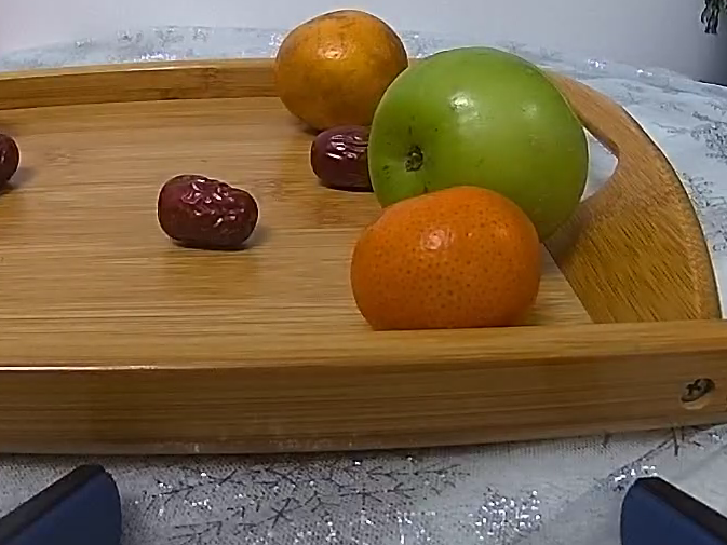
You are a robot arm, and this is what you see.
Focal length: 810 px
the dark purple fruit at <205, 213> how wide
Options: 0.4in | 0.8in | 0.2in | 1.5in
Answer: 0.8in
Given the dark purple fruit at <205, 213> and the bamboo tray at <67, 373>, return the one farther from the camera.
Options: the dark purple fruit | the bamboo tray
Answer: the dark purple fruit
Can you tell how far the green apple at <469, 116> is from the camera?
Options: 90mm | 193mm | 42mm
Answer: 193mm
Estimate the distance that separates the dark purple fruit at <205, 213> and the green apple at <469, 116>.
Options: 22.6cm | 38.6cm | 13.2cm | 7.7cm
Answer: 7.7cm
